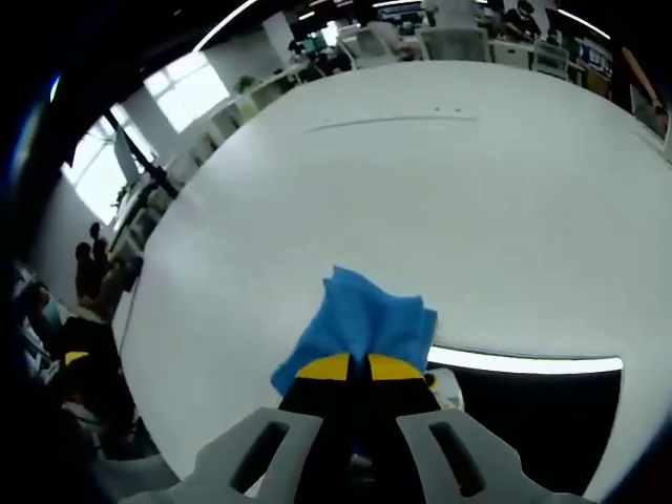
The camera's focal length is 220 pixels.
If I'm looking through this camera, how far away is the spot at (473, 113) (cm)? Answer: 24.9 centimetres
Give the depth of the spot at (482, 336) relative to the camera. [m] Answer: 0.114 metres
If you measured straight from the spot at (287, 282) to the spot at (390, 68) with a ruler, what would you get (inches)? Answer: 31.6 inches
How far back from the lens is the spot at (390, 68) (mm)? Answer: 557 millimetres
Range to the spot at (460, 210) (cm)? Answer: 16.9 centimetres
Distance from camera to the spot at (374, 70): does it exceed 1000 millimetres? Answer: no
